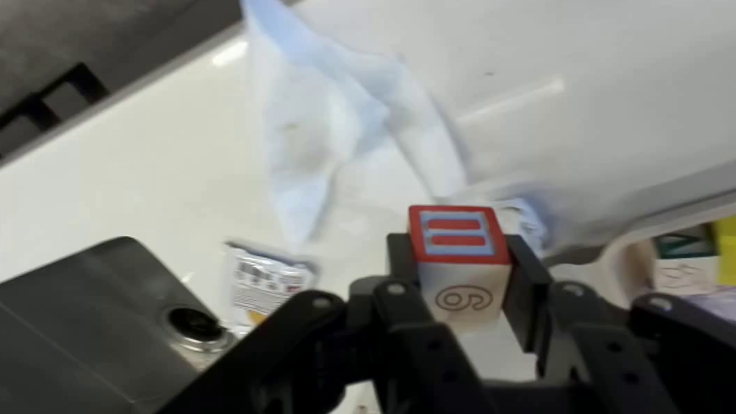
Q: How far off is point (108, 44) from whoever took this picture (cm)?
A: 125.8 centimeters.
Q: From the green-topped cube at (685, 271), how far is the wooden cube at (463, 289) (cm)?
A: 20.0 centimeters.
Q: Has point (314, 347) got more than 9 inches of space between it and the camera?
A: No.
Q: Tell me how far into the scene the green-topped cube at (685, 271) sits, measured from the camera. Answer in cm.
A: 28.7 centimeters.
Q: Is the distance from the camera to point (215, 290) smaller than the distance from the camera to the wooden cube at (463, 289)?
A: No.
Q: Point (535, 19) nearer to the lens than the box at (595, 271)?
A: Yes.
